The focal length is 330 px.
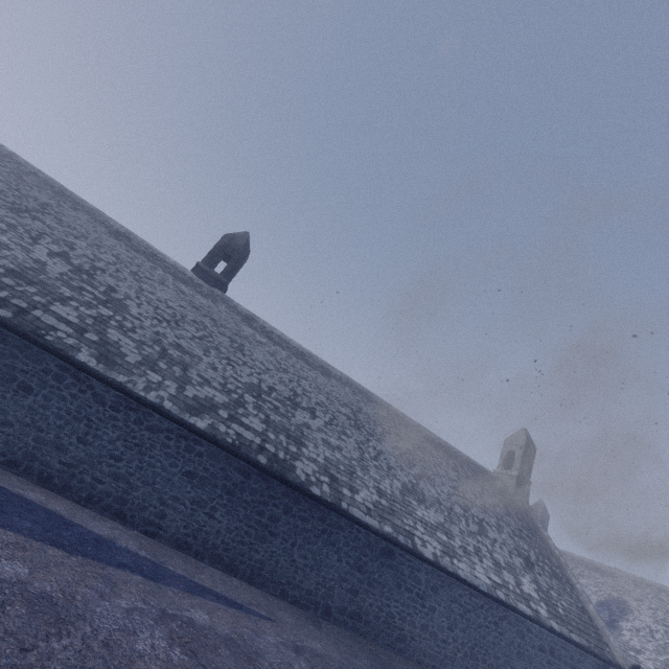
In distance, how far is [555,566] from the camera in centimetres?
1714

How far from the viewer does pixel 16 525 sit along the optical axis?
612 centimetres

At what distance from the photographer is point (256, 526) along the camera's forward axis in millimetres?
9922

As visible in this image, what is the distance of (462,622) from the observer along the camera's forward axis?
11.8 m

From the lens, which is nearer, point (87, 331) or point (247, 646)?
point (247, 646)

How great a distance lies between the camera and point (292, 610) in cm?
937

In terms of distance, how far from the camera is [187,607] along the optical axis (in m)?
6.59

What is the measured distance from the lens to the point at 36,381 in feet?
28.5

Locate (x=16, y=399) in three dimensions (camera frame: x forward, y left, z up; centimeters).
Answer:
(845, 804, -165)

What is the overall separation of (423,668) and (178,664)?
9.70 metres

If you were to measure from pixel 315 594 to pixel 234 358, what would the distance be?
863 centimetres

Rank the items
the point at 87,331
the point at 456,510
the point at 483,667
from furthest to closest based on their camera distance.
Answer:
1. the point at 456,510
2. the point at 483,667
3. the point at 87,331

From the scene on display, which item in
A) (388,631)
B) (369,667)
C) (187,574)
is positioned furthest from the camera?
(388,631)

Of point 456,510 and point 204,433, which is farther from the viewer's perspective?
point 456,510

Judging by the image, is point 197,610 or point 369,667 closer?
point 197,610

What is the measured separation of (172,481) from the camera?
9.36m

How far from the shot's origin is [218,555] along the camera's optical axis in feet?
30.8

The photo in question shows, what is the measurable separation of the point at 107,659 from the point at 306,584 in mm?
6970

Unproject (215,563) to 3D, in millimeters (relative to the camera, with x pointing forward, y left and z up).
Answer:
(9312, 3303, -6388)

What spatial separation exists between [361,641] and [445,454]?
37.2ft

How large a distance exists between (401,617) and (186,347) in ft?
38.7

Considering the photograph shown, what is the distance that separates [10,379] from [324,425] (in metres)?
9.89

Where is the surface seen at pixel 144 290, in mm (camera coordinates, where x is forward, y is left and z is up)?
(13680, 7759, 1817)
